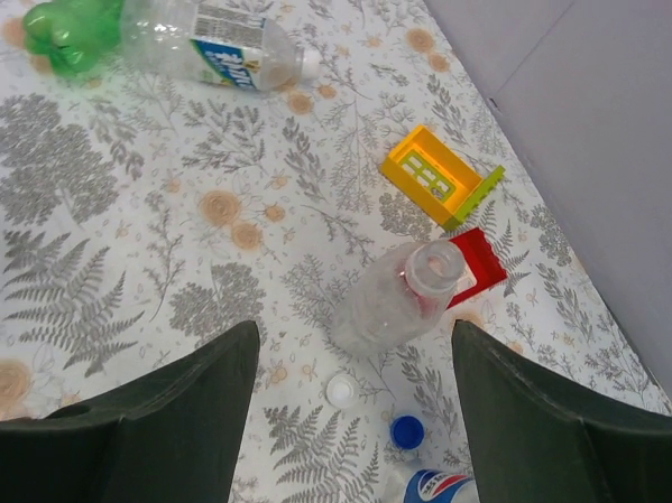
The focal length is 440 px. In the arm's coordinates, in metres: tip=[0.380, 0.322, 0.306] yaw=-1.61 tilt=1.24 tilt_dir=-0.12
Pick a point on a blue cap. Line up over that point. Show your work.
Blue cap: pixel (406, 430)
Spot straight below the gripper: (286, 398)
Error right in the picture ≈ 0.112 m
Error up in the picture ≈ -0.028 m
Picture right, in the arm's axes = (cos(yaw), sin(yaw)) = (cos(-1.61), sin(-1.61)) = (-0.039, -0.999)
Picture up, in the arm's axes = (-sin(yaw), cos(yaw)) = (0.999, -0.039)
Move = error right × picture right + error up × picture up = 0.112 × (-0.039, -0.999) + (-0.028) × (0.999, -0.039) = (-0.032, -0.111) m
New position = tip + move = (0.380, 0.322) + (-0.032, -0.111) = (0.348, 0.211) m
Length of the move = √((-0.032)² + (-0.111)²) = 0.116 m
Lined up already (within 0.02 m)? 0.116 ≥ 0.02, so no
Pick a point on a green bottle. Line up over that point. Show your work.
Green bottle: pixel (62, 28)
Spot straight below the gripper: (286, 398)
Error right in the picture ≈ -0.233 m
Error up in the picture ≈ 0.319 m
Picture right, in the arm's axes = (cos(yaw), sin(yaw)) = (cos(-1.61), sin(-1.61)) = (-0.039, -0.999)
Picture up, in the arm's axes = (-sin(yaw), cos(yaw)) = (0.999, -0.039)
Move = error right × picture right + error up × picture up = -0.233 × (-0.039, -0.999) + 0.319 × (0.999, -0.039) = (0.328, 0.220) m
New position = tip + move = (0.380, 0.322) + (0.328, 0.220) = (0.708, 0.542) m
Length of the move = √(0.328² + 0.220²) = 0.395 m
Lined up already (within 0.02 m)? 0.395 ≥ 0.02, so no
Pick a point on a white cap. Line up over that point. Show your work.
White cap: pixel (340, 390)
Spot straight below the gripper: (286, 398)
Error right in the picture ≈ 0.050 m
Error up in the picture ≈ 0.009 m
Picture right, in the arm's axes = (cos(yaw), sin(yaw)) = (cos(-1.61), sin(-1.61)) = (-0.039, -0.999)
Picture up, in the arm's axes = (-sin(yaw), cos(yaw)) = (0.999, -0.039)
Move = error right × picture right + error up × picture up = 0.050 × (-0.039, -0.999) + 0.009 × (0.999, -0.039) = (0.007, -0.050) m
New position = tip + move = (0.380, 0.322) + (0.007, -0.050) = (0.387, 0.272) m
Length of the move = √(0.007² + (-0.050)²) = 0.050 m
Lined up already (within 0.02 m)? 0.050 ≥ 0.02, so no
